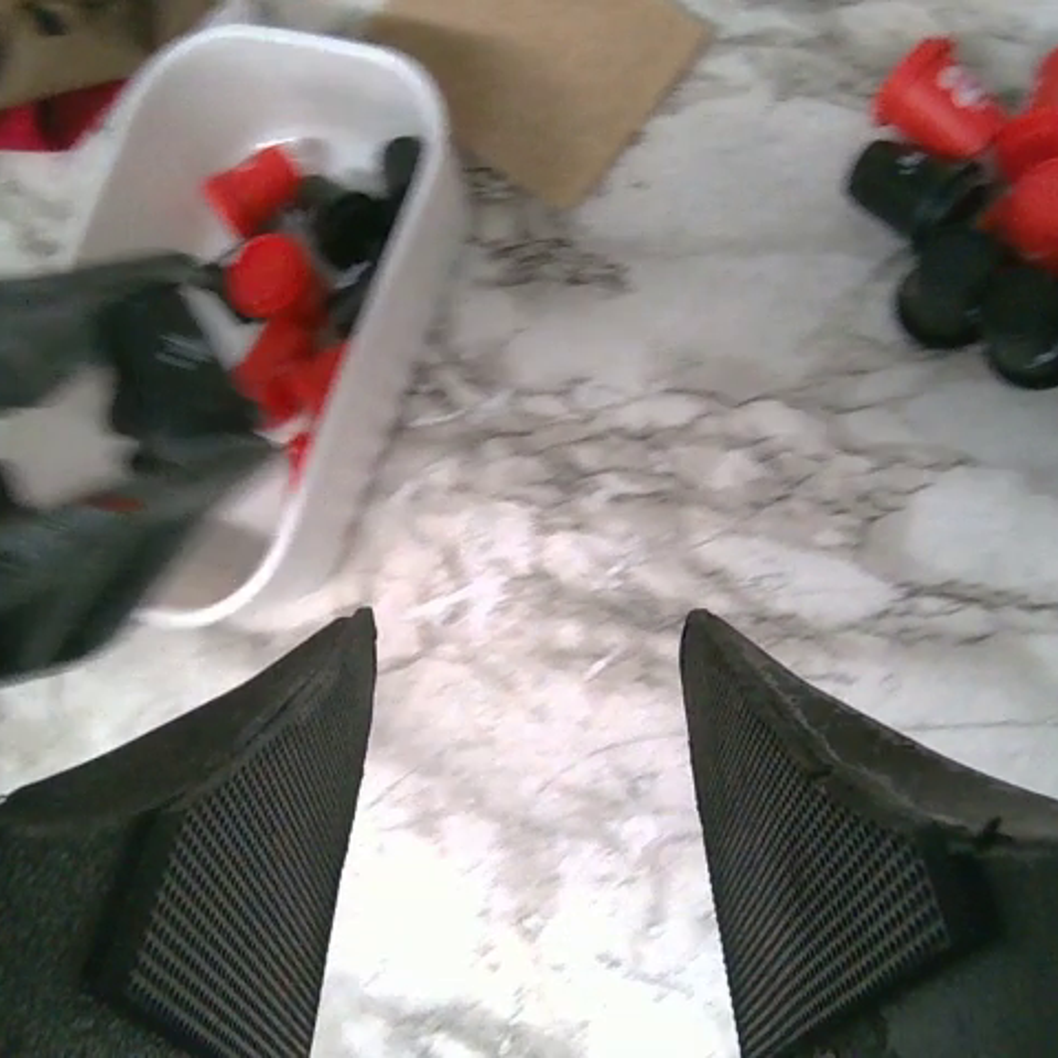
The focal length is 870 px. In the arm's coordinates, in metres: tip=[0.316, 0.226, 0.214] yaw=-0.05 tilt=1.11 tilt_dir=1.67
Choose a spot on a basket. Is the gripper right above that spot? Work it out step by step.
Basket: pixel (283, 276)
Going straight down, the gripper lands at: (680, 684)
Offset right in the image ~ -0.153 m
Offset up in the image ~ 0.170 m
Image right, in the arm's axes = (cos(yaw), sin(yaw)) = (cos(-0.05), sin(-0.05)) = (0.999, -0.050)
Image up, in the arm's axes = (-sin(yaw), cos(yaw)) = (0.050, 0.999)
Move = offset right * image right + offset up * image up = -0.153 * (0.999, -0.050) + 0.170 * (0.050, 0.999) = (-0.144, 0.177) m
Goal = tip + move = (0.316, 0.226) + (-0.144, 0.177) = (0.172, 0.403) m
Length of the move = sqrt((-0.144)**2 + 0.177**2) = 0.228 m
Lined up (within 0.02 m)? 0.228 >= 0.02, so no
